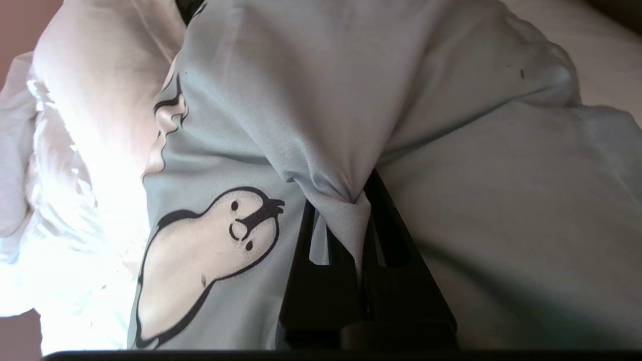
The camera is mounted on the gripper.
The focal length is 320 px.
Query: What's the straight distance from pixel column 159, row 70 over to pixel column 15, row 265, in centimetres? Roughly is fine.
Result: Best guess: 111 cm.
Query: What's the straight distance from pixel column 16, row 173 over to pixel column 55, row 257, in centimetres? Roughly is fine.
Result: Best guess: 59 cm.
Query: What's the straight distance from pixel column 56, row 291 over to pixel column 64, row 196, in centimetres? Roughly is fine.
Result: Best guess: 40 cm.
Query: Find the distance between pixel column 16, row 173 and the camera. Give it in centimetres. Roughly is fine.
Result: I'd say 129 cm.
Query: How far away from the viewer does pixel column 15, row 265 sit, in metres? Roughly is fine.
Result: It's roughly 1.24 m from the lens.
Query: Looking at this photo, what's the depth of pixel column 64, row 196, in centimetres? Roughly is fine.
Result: Pixel column 64, row 196 sits about 85 cm away.
